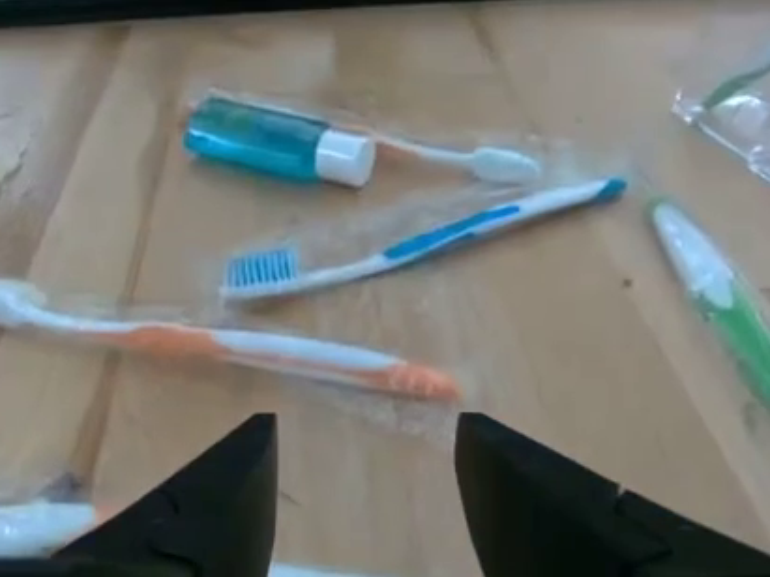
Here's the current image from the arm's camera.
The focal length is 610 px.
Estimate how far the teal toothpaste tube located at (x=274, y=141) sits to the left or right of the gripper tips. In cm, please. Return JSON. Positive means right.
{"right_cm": -3}

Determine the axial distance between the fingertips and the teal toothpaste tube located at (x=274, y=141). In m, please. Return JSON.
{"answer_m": 0.20}

